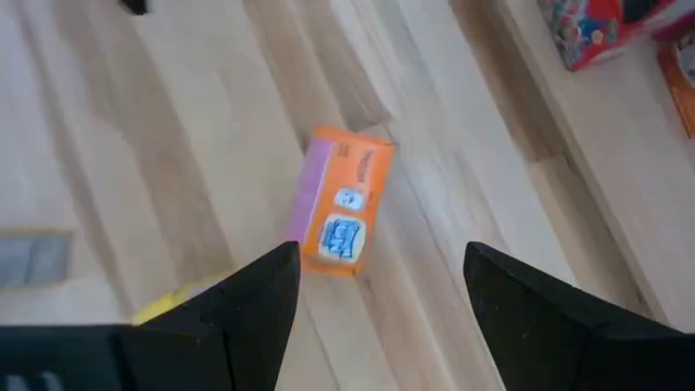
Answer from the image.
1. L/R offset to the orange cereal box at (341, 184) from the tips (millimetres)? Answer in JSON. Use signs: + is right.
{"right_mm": -14}
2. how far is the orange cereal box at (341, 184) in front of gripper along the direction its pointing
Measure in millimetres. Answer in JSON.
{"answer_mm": 68}
